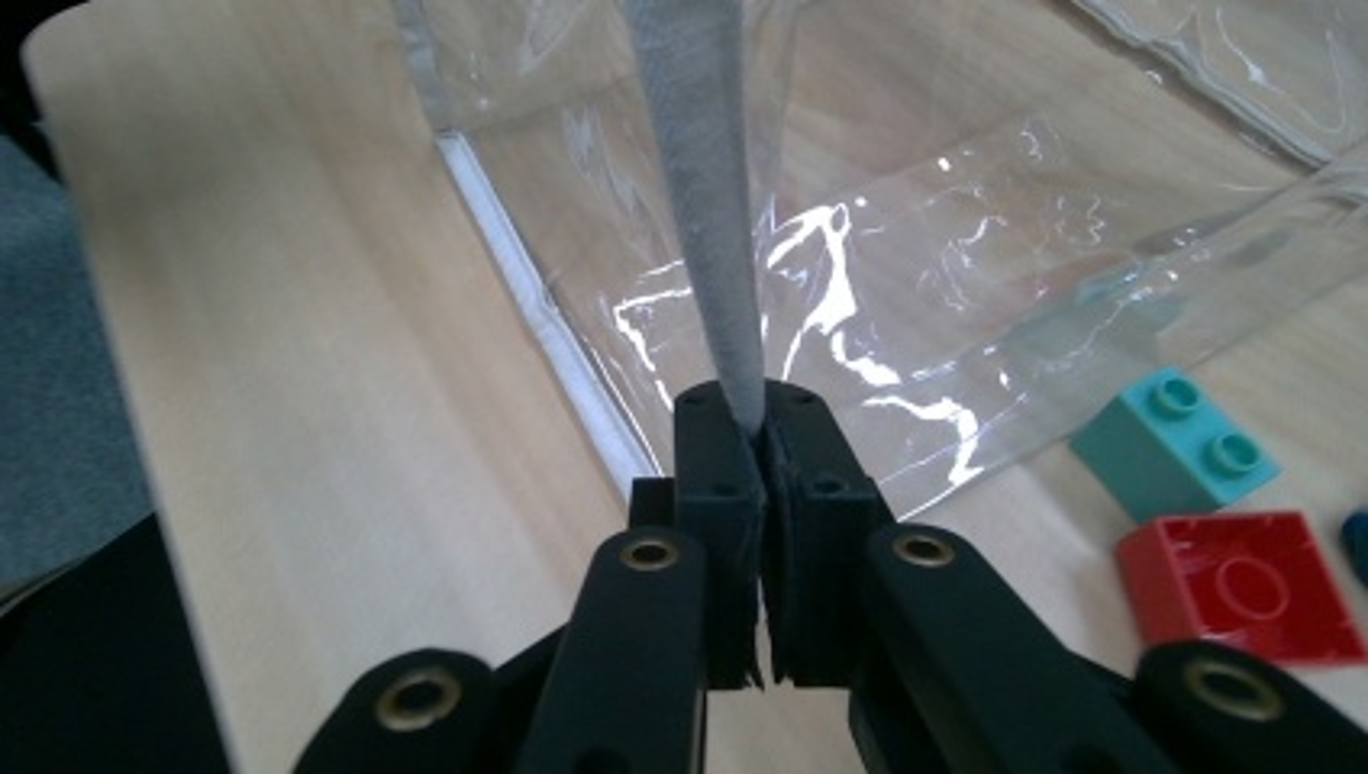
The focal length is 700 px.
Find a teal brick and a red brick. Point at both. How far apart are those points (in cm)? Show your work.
Teal brick: pixel (1176, 440), depth: about 16.1 cm
Red brick: pixel (1237, 585), depth: about 15.9 cm
Offset in the image plane: about 3.5 cm
Depth offset = 16.1 - 15.9 = 0.2 cm
Straight-line distance = sqrt(offset in the image plane^2 + depth offset^2) = sqrt(3.5^2 + 0.2^2) = 3.5 cm
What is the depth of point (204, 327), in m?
0.227
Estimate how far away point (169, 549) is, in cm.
19.0
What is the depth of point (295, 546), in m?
0.187
